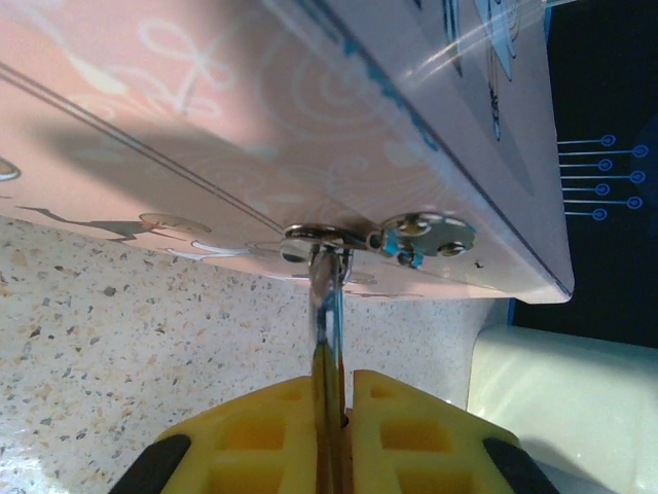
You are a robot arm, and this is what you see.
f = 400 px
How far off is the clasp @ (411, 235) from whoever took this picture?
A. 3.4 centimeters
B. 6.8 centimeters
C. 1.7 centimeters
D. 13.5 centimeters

B

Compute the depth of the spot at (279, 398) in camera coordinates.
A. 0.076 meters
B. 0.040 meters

A

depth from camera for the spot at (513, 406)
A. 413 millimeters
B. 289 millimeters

A

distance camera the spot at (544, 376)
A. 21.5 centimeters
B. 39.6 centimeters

B

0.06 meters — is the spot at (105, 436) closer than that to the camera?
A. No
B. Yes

A

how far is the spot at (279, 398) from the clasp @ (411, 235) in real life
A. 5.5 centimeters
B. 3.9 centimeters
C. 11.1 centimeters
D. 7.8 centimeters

B

